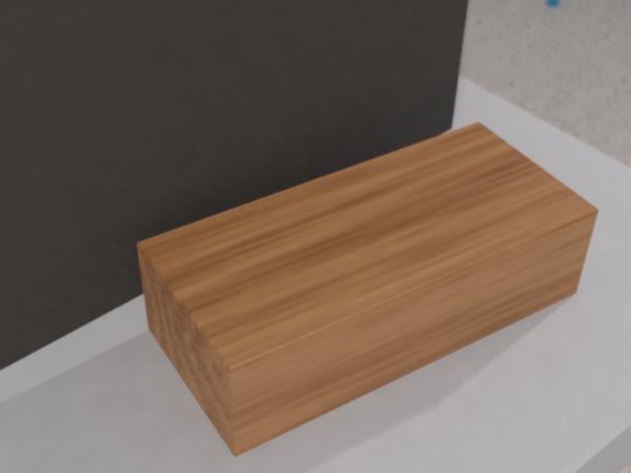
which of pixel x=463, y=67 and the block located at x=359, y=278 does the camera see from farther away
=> pixel x=463, y=67
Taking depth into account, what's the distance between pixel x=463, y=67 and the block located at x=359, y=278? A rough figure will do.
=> 184 centimetres
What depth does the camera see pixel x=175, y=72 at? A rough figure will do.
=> 26 centimetres
